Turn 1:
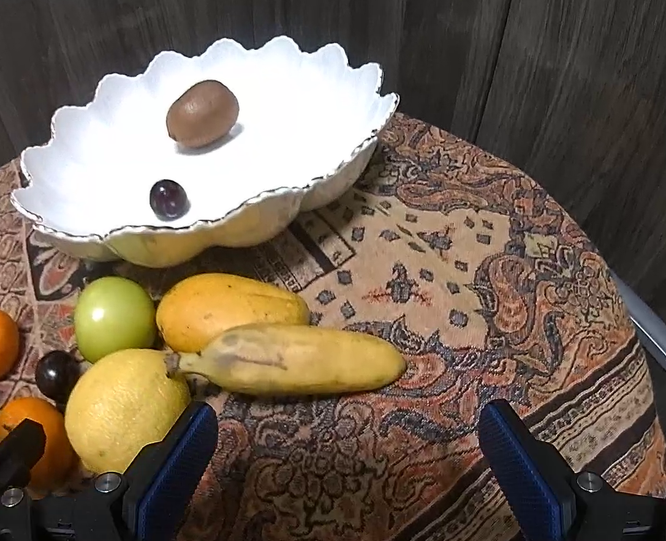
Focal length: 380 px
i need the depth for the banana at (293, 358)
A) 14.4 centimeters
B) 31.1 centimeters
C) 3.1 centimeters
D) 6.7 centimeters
A

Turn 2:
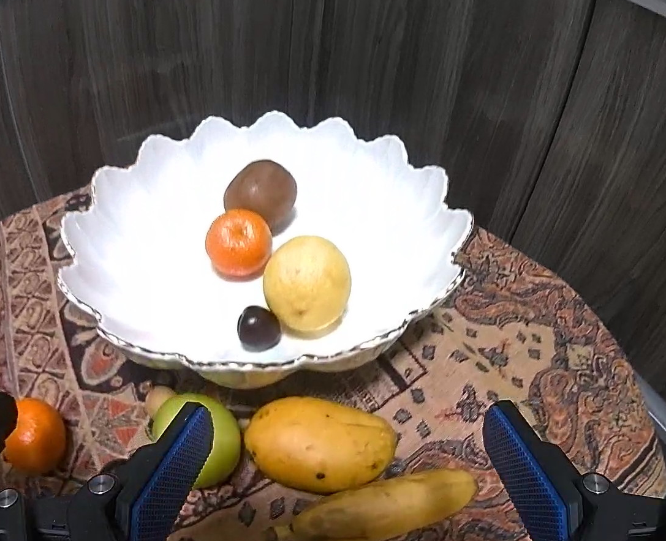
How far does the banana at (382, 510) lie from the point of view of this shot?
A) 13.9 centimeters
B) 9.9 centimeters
A

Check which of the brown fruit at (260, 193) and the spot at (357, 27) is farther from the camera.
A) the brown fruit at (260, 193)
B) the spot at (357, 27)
B

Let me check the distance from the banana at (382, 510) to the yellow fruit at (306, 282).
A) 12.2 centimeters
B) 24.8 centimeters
A

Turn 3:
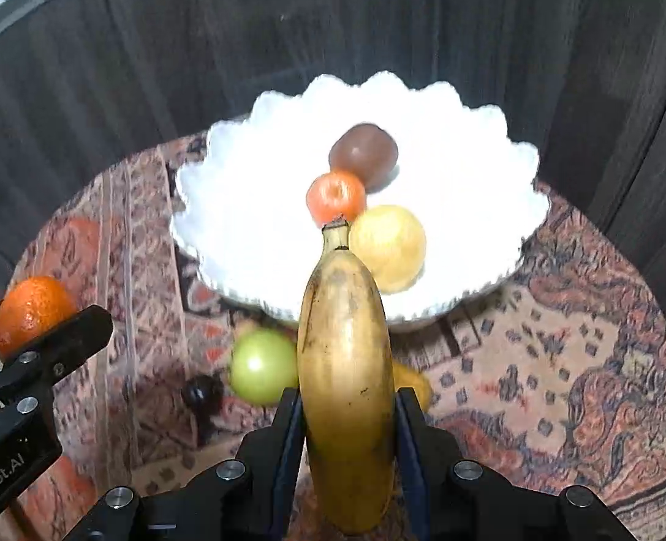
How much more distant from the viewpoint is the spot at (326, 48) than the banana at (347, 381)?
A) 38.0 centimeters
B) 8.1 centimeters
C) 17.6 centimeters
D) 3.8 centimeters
A

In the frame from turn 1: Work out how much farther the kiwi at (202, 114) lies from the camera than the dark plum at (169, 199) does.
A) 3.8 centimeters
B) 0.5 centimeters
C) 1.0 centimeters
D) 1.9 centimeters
A

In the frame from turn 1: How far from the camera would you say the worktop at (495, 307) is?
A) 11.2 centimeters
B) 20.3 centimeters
B

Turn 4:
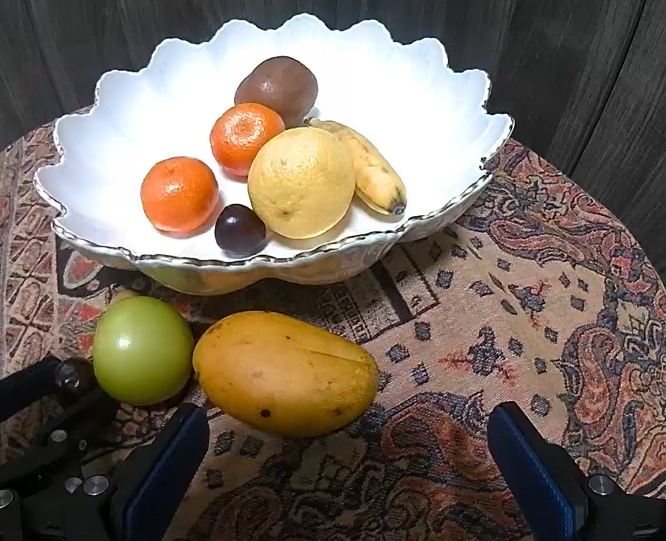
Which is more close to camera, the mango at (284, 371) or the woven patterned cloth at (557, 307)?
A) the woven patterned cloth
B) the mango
B

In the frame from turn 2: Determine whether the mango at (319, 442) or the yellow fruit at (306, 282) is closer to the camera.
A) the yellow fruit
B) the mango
B

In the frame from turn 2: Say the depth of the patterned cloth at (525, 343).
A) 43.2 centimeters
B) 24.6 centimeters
B

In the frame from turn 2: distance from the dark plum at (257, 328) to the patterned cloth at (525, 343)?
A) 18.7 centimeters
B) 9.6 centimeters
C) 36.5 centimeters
A

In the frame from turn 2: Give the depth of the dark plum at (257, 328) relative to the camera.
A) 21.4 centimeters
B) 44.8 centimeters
A

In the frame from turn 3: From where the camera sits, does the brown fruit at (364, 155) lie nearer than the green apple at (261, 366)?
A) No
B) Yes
A

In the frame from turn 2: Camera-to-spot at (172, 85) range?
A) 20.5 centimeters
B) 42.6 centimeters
B

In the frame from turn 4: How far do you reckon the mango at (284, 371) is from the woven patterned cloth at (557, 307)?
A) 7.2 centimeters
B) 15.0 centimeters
B

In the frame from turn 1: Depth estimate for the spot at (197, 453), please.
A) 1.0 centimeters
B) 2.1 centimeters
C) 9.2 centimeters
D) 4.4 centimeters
C

